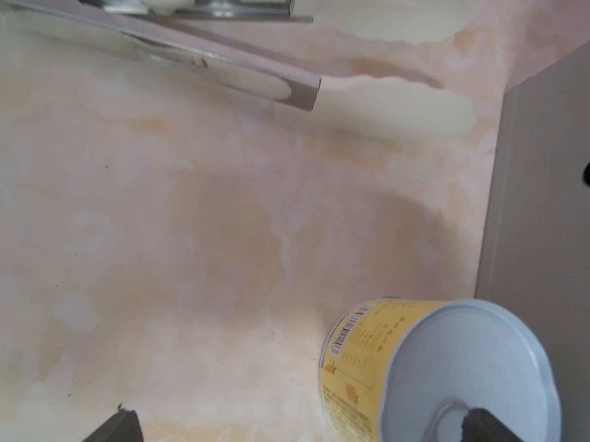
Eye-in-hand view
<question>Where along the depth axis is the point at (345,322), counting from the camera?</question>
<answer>165 mm.</answer>
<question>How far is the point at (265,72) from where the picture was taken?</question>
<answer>160 mm.</answer>
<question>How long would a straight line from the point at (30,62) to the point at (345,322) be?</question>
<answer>180 mm.</answer>
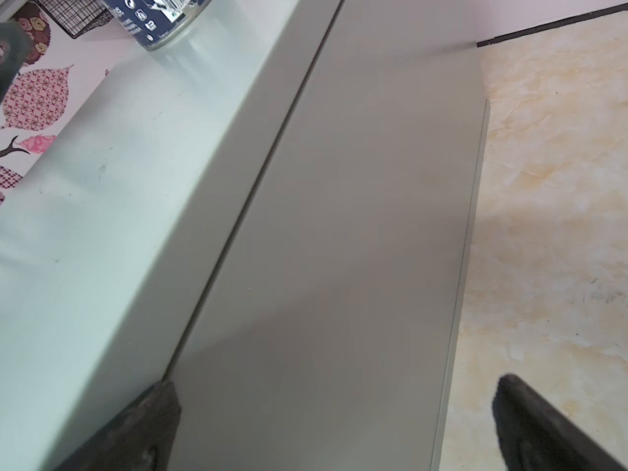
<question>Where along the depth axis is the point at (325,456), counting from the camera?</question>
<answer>166 mm.</answer>
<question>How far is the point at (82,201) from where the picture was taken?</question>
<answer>145 mm.</answer>
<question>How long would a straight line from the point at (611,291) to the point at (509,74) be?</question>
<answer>338 mm.</answer>
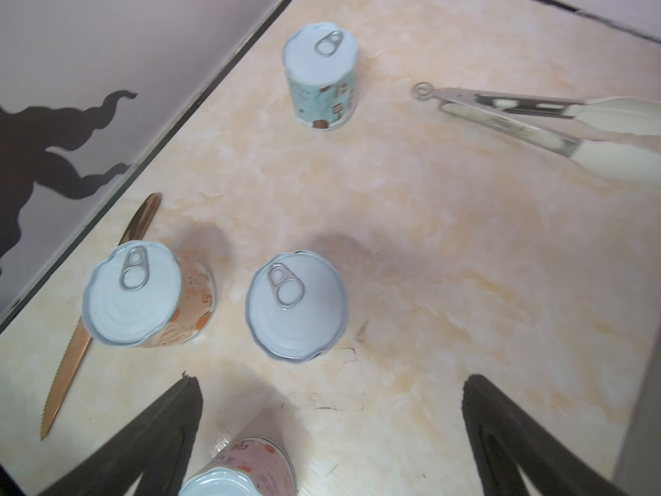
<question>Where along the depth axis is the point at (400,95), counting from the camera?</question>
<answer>317 mm.</answer>
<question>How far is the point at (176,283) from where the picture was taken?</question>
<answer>207 mm.</answer>
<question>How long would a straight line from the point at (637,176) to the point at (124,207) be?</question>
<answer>517 mm.</answer>
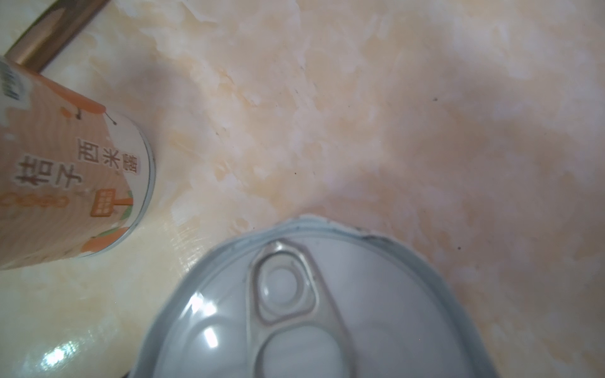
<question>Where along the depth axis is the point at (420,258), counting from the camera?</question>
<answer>103 mm.</answer>
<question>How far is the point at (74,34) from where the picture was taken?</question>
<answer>123 mm.</answer>
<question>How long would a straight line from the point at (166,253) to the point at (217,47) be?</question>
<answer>108 mm.</answer>
